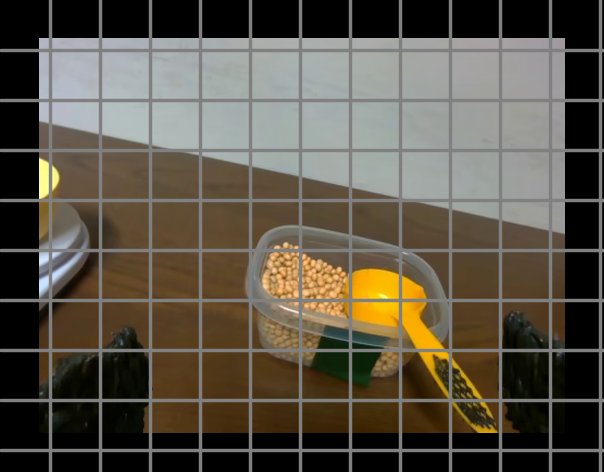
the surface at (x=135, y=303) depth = 12.3 in.
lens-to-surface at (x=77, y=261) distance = 12.3 in.
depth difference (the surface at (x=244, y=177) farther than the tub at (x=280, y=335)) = 11.9 in.
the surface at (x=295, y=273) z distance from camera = 12.0 in.
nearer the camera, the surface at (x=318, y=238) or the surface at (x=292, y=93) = The surface at (x=318, y=238).
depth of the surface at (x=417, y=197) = 24.6 in.
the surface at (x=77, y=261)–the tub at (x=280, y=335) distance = 7.5 in.
